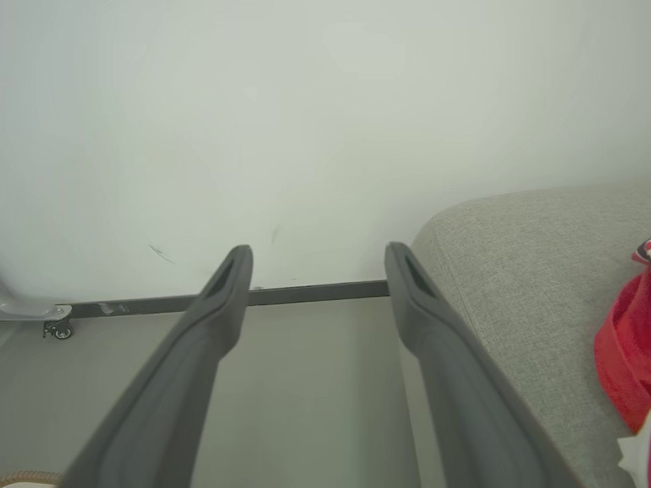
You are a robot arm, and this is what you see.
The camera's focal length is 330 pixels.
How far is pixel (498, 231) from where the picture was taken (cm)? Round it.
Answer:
About 33 cm from the camera.
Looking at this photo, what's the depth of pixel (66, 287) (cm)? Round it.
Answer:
Its depth is about 73 cm.
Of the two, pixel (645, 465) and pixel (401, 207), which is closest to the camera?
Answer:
Pixel (645, 465), I think.
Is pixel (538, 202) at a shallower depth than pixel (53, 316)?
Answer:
yep
